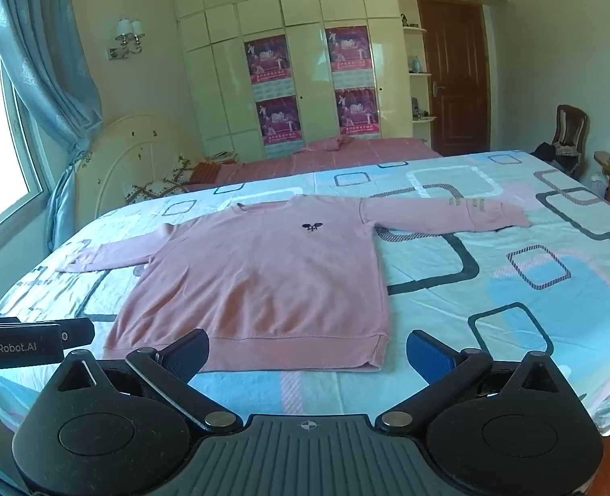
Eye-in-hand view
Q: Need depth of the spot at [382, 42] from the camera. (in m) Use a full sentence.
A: From the viewpoint of this photo, the spot at [382, 42] is 2.28 metres away.
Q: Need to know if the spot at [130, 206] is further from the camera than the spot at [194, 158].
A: no
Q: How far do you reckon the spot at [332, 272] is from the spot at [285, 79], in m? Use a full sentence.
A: Taking depth into account, the spot at [332, 272] and the spot at [285, 79] are 2.59 metres apart.
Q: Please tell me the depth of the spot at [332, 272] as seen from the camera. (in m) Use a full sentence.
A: From the viewpoint of this photo, the spot at [332, 272] is 0.51 metres away.
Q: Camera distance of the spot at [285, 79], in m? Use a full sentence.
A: The camera is separated from the spot at [285, 79] by 2.51 metres.
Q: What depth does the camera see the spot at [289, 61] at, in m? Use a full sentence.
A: The z-distance from the camera to the spot at [289, 61] is 2.41 metres.
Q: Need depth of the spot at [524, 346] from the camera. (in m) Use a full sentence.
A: The camera is separated from the spot at [524, 346] by 0.30 metres.
